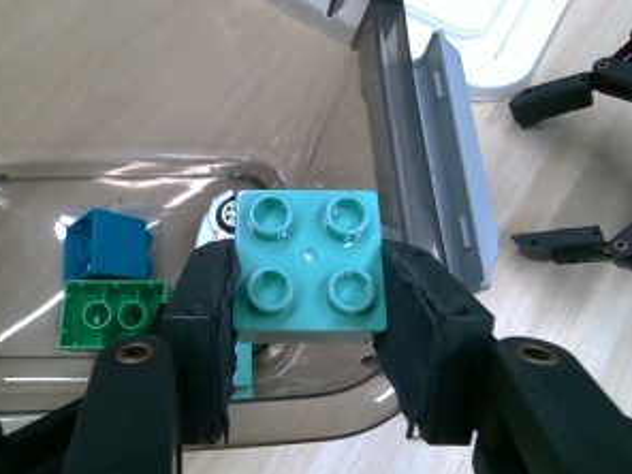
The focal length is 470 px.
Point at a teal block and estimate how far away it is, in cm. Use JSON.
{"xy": [306, 265], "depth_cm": 10.1}
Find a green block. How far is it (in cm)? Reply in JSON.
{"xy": [112, 314], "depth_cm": 21.3}
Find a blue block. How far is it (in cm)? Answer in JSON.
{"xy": [112, 244], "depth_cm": 21.9}
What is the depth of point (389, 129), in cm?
14.2
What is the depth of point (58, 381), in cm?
22.3
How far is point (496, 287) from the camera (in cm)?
25.6
